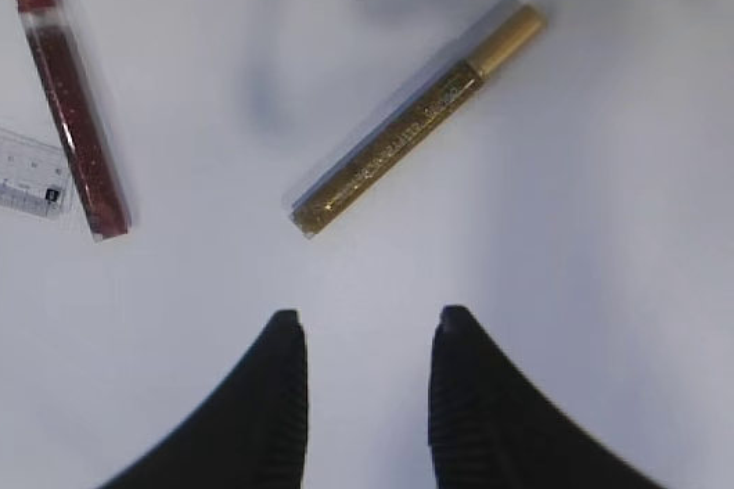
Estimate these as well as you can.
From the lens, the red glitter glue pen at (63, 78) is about 28 centimetres away.
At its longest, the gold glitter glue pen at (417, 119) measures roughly 13 centimetres.
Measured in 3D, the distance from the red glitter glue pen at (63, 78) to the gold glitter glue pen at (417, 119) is 15 centimetres.
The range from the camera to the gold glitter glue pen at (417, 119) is 28 centimetres.
